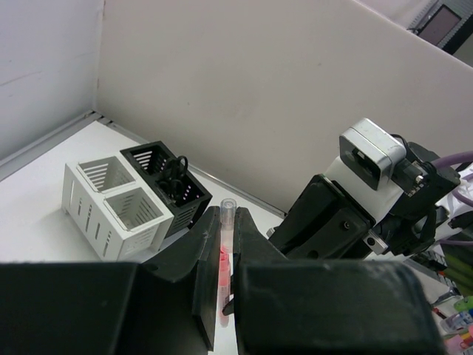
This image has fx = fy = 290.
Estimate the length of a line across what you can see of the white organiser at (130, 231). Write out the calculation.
Actual span ~ 14.9 cm
Edge pixels: (81, 230), (144, 182)
Span in the image = sqrt((144 - 81)**2 + (230 - 182)**2) = 79 px
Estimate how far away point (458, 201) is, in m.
0.353
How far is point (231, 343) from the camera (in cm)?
54.1
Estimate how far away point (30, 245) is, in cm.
50.7
